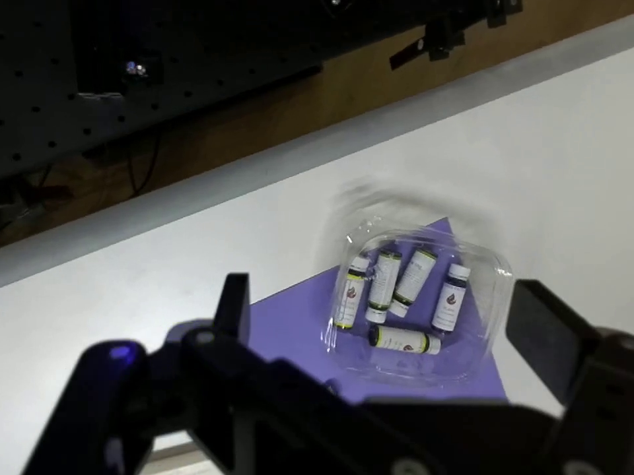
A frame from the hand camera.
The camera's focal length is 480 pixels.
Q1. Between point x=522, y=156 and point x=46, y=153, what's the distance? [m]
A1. Estimated: 0.487 meters.

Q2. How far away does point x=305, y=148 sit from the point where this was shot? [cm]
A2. The depth is 50.3 centimeters.

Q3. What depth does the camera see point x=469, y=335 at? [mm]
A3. I'd estimate 578 millimeters.

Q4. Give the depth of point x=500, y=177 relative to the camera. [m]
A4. Approximately 0.561 meters.

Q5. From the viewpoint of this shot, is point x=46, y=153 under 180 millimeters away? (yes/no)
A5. No.

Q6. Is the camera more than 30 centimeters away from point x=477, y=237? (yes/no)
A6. Yes.

